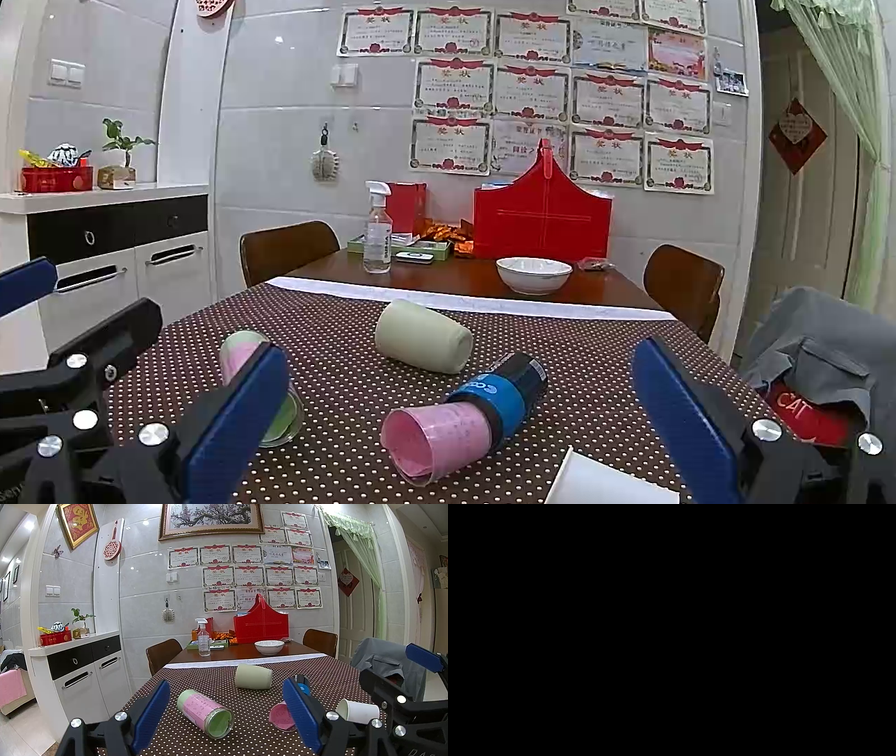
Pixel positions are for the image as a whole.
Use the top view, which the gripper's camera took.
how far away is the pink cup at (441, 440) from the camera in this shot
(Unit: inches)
It's 11.7 in away.
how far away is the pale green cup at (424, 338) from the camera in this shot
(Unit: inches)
It's 19.6 in away.
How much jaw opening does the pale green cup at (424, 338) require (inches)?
Roughly 2.9 in.
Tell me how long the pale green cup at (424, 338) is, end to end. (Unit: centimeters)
Probably 12.3 cm.
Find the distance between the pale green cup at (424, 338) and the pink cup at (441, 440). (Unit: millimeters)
Around 204 mm.
